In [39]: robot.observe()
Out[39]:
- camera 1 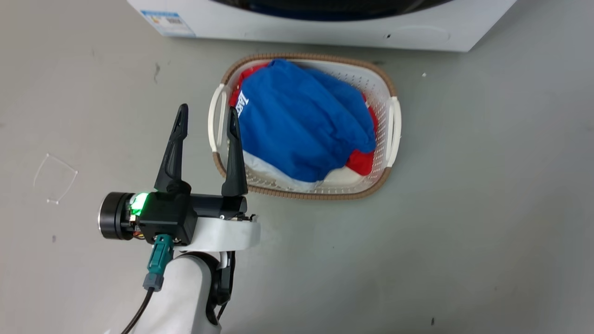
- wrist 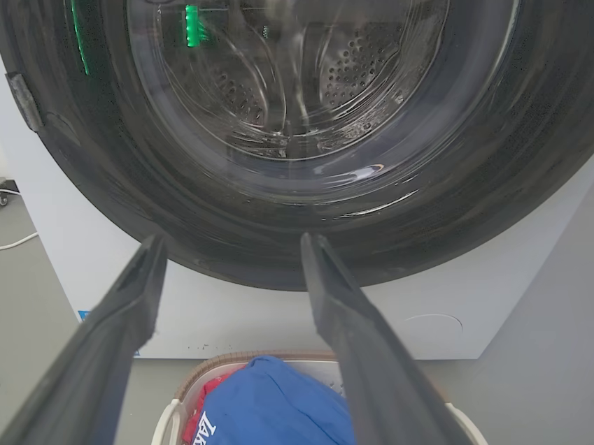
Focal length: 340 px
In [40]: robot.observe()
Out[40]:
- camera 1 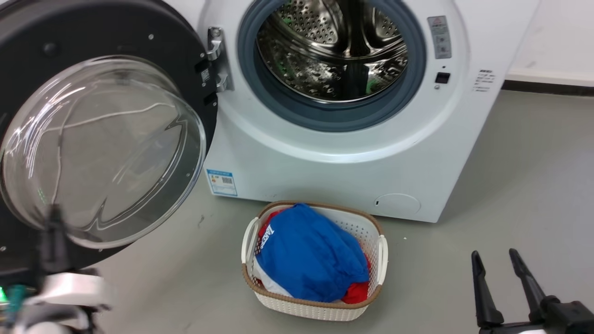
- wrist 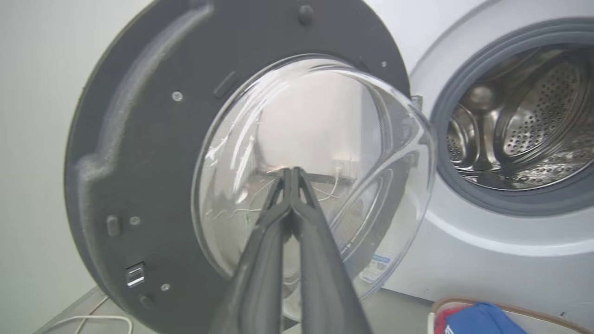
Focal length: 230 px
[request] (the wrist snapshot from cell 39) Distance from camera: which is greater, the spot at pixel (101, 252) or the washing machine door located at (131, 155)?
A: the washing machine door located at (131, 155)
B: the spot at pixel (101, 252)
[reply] B: the spot at pixel (101, 252)
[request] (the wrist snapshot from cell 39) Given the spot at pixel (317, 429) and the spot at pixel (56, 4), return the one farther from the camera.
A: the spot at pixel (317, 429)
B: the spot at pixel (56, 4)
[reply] A: the spot at pixel (317, 429)
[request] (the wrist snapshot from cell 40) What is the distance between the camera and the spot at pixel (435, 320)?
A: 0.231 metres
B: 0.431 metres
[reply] B: 0.431 metres
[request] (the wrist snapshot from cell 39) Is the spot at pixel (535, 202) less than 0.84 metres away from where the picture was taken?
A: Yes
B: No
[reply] A: Yes
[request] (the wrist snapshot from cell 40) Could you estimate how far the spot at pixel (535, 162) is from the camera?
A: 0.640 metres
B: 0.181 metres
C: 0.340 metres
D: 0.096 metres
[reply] A: 0.640 metres
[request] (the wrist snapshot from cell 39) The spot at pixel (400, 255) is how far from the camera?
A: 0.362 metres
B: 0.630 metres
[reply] A: 0.362 metres
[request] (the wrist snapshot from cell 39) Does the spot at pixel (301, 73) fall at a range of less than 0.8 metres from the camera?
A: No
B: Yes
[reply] B: Yes
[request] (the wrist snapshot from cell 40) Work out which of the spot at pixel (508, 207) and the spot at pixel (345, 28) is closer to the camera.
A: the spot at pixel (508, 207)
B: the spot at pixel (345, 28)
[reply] B: the spot at pixel (345, 28)
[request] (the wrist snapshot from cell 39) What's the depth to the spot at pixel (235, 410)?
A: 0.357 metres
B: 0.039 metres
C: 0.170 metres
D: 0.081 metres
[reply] A: 0.357 metres
